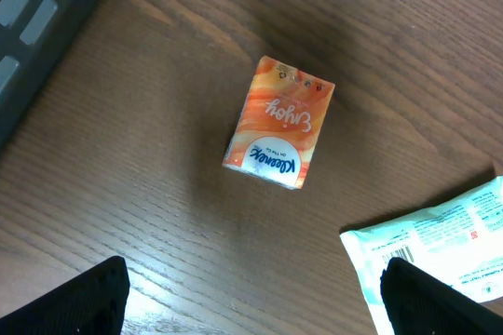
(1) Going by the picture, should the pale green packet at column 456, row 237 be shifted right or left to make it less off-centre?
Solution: left
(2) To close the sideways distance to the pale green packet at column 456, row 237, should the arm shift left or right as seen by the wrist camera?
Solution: right
